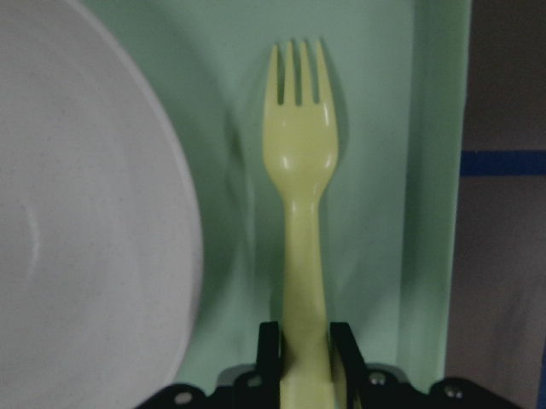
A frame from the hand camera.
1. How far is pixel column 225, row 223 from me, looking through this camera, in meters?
about 0.150 m
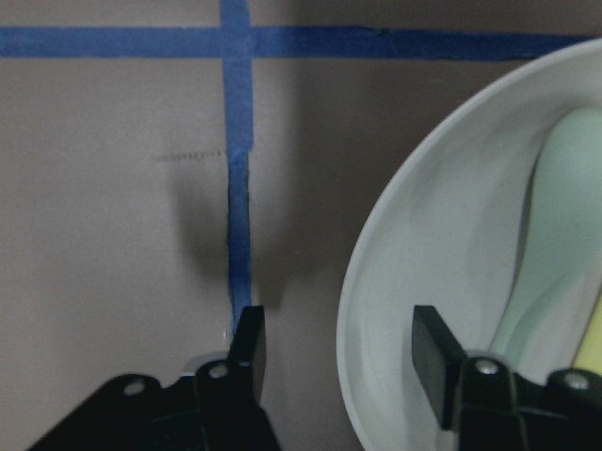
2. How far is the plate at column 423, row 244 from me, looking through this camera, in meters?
about 0.168 m
